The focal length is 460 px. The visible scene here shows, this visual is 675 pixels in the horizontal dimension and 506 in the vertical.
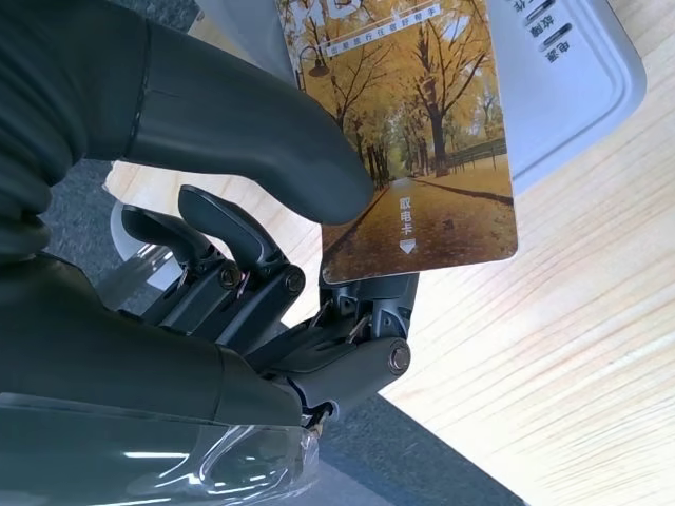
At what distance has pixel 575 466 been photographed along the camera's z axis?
24.6 centimetres

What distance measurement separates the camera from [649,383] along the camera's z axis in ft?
0.665

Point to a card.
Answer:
(412, 138)

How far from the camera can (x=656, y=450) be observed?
0.225m

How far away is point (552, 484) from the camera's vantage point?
0.260 meters

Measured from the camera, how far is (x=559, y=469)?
0.822ft
